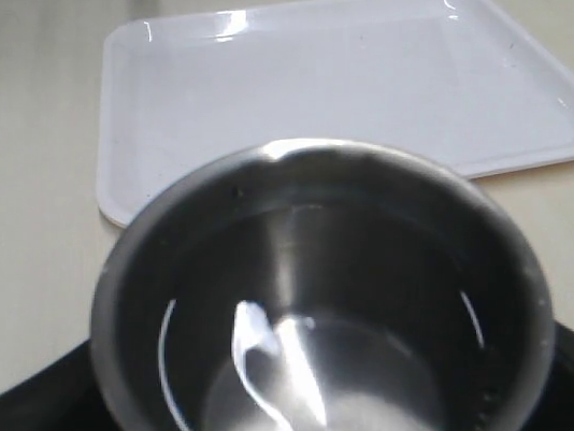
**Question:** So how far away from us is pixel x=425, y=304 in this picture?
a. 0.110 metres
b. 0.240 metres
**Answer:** a.

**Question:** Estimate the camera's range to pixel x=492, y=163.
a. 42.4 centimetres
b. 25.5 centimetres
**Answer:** b.

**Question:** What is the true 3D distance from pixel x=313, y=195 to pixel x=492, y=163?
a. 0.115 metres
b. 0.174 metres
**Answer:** b.

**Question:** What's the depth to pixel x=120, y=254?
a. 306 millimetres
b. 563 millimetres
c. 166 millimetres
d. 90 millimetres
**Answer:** d.

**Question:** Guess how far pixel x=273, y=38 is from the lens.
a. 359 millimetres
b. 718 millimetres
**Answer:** a.

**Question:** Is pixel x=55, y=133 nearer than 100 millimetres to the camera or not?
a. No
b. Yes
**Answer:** a.

